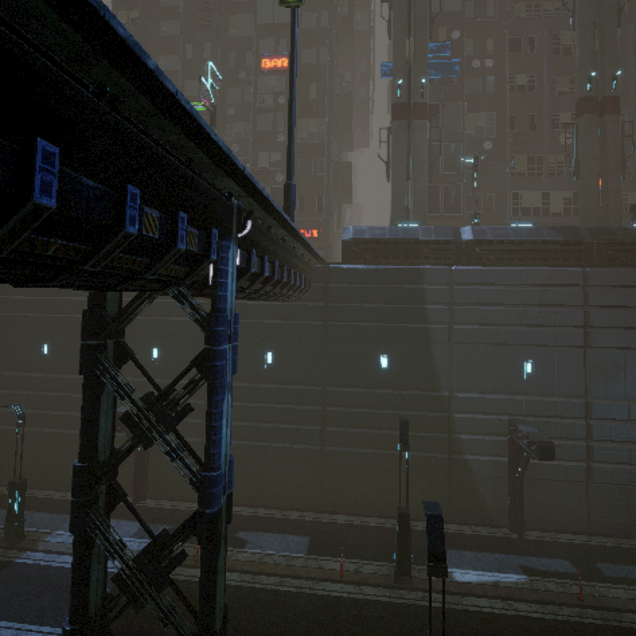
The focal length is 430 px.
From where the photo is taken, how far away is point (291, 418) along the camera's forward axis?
2162 centimetres

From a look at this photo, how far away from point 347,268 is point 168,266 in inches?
595

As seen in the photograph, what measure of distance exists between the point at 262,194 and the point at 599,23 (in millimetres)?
27673

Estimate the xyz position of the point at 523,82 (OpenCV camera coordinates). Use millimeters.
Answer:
(15240, -17520, 30471)

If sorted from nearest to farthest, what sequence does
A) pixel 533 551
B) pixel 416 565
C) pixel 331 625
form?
pixel 331 625 → pixel 416 565 → pixel 533 551

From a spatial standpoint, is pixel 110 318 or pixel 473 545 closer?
pixel 110 318

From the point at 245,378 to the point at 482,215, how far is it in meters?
21.0

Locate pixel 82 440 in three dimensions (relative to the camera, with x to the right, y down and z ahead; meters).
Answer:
(-4.64, 2.36, 8.70)

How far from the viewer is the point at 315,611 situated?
15.0m

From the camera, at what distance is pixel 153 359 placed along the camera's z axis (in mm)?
22557

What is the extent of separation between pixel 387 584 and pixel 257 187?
1519 centimetres

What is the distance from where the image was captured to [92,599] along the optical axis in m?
9.12

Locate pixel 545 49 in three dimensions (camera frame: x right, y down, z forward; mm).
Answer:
(16409, -19492, 29465)

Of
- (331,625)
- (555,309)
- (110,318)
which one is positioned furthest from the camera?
(555,309)

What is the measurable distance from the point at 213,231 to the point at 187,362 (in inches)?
639

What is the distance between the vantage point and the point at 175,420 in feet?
28.4

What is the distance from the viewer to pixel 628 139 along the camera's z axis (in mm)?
29809

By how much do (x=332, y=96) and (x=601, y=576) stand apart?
1306 inches

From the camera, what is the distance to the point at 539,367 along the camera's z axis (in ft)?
67.2

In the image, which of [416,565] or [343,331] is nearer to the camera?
[416,565]

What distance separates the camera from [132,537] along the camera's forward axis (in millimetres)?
19083

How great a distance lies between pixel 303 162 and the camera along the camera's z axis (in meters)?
32.7

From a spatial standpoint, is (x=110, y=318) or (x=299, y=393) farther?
(x=299, y=393)
